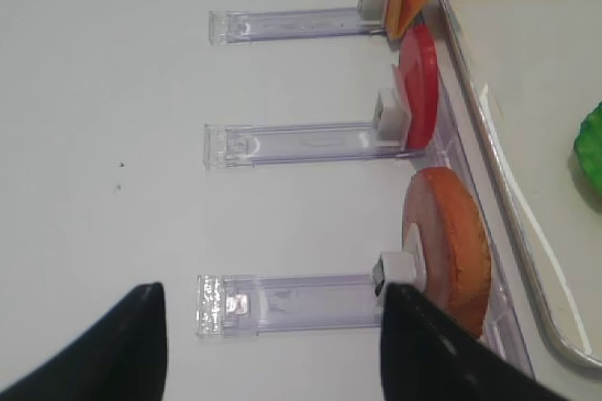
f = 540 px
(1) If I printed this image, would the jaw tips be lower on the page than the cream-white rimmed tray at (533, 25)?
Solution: Yes.
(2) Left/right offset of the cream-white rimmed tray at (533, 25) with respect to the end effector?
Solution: That's 231mm right.
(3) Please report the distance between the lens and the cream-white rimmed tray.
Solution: About 469mm.
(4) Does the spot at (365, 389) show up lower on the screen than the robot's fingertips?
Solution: Yes.
